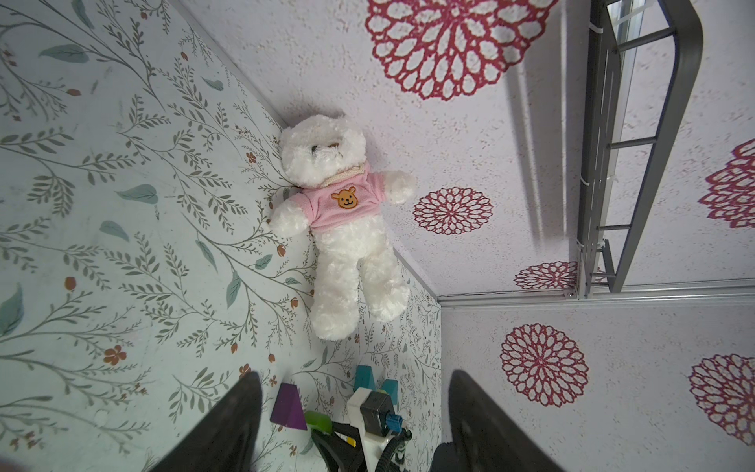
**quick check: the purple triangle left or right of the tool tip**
left

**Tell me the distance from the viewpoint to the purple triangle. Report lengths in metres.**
0.074

